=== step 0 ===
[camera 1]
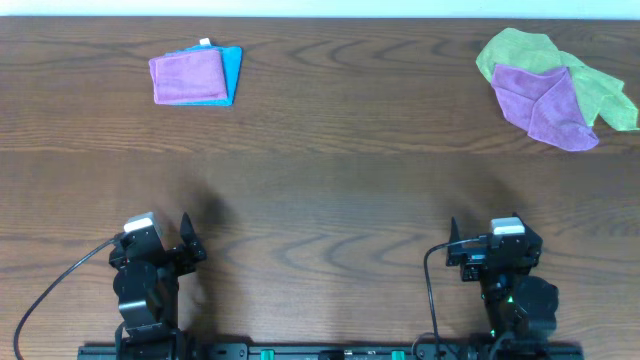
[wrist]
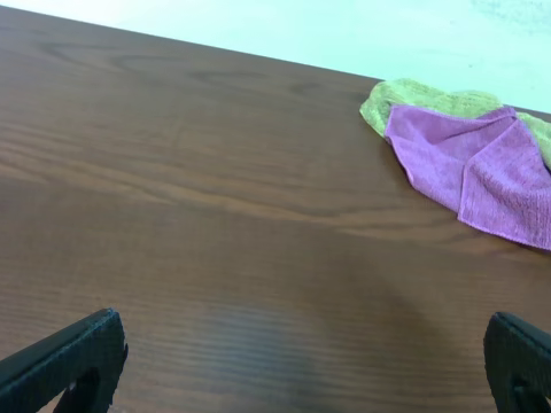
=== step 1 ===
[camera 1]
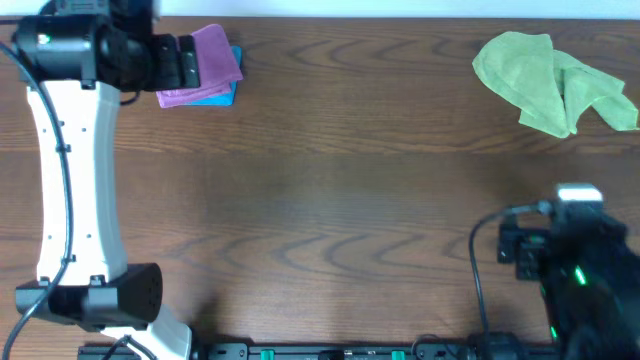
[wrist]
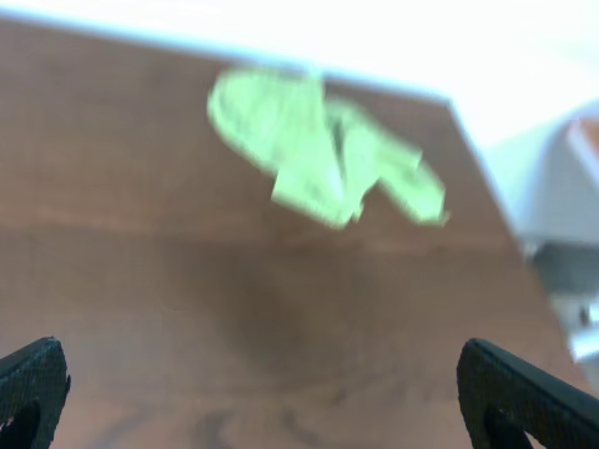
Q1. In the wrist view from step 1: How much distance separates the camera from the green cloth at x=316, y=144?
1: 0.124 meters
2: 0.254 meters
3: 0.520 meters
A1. 3

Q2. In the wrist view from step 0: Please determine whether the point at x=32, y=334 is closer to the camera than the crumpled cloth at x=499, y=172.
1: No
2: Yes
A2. 2

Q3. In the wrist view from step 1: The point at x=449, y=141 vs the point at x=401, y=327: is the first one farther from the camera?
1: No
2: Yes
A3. 2

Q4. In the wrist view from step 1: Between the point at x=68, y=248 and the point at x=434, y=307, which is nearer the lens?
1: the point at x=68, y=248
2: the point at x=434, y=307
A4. 1

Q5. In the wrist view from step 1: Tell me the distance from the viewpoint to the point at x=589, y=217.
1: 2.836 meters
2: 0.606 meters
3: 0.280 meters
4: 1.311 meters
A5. 4

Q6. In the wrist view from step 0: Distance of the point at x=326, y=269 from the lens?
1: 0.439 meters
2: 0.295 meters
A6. 2

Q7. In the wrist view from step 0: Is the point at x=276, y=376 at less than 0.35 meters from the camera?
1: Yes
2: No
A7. 1

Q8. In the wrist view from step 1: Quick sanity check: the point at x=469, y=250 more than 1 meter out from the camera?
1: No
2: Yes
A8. 1

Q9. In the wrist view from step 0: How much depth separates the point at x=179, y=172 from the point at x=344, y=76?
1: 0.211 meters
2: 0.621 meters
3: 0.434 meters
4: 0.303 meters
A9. 1

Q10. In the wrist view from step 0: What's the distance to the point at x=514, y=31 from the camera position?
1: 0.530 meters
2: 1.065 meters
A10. 1

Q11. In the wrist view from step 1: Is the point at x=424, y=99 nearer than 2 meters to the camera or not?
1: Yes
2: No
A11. 1

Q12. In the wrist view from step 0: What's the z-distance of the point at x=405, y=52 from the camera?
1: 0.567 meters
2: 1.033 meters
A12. 1

